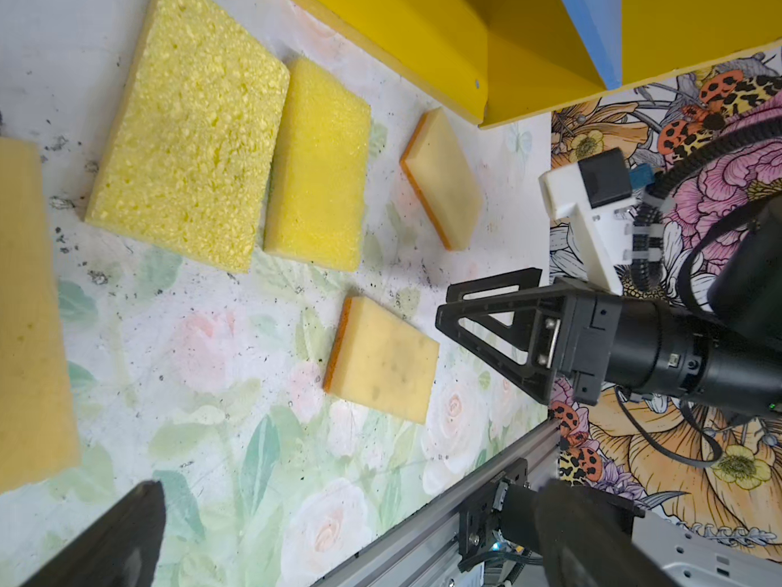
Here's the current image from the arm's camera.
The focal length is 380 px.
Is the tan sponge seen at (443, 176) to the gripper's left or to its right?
right
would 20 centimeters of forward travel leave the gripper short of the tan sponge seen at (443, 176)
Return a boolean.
true
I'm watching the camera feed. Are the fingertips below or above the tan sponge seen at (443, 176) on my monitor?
below
